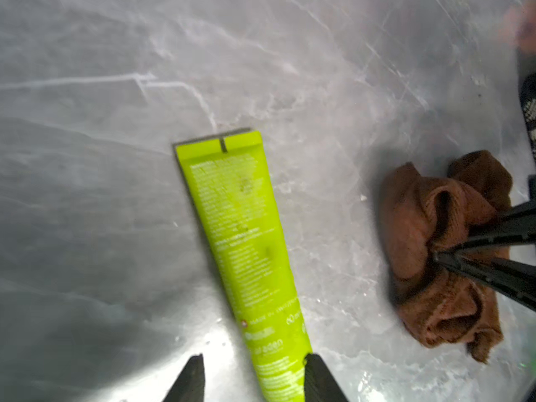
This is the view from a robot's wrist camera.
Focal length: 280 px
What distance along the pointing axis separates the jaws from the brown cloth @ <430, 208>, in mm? about 84 mm
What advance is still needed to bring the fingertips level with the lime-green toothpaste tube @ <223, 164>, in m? about 0.066 m
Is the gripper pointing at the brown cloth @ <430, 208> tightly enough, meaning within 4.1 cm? no
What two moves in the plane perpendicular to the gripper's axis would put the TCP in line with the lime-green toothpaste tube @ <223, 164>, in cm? left by 1.8 cm; up by 4.5 cm
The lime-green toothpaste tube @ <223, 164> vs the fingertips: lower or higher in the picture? higher
